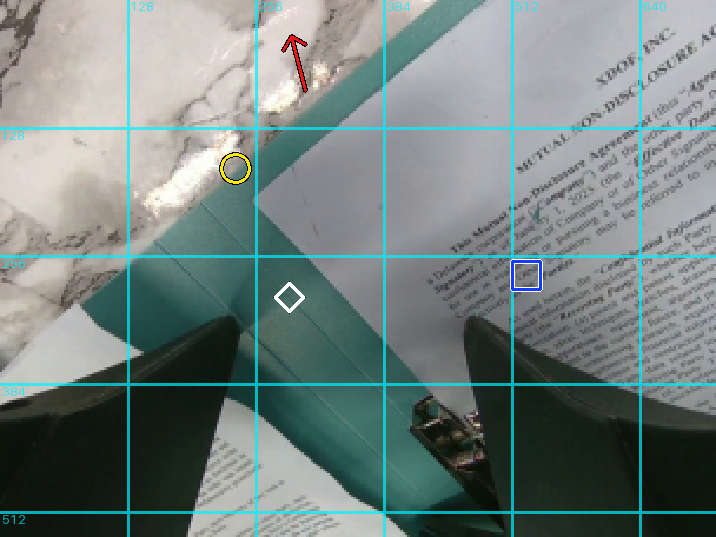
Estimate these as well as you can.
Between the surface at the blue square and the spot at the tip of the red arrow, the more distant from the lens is the surface at the blue square.
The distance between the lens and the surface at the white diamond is 14.7cm.
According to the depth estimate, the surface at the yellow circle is 13.1cm from the camera.
